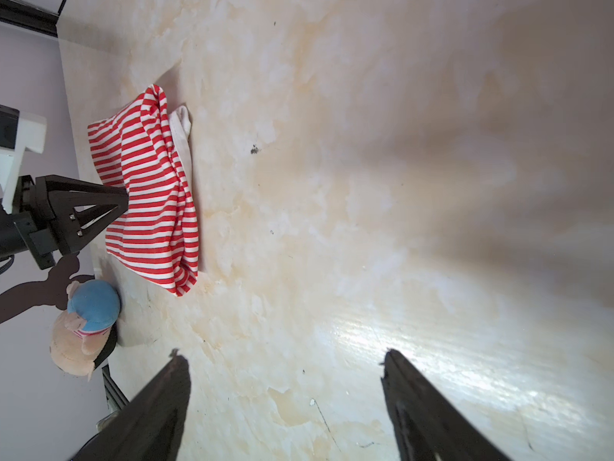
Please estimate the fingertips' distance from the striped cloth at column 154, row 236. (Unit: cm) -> 22.8 centimeters
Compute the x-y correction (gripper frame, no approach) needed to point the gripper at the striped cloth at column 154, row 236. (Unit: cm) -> left: 14.2 centimeters and down: 4.4 centimeters
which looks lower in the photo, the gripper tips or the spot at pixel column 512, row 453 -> the spot at pixel column 512, row 453
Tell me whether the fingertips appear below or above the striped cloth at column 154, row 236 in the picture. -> below
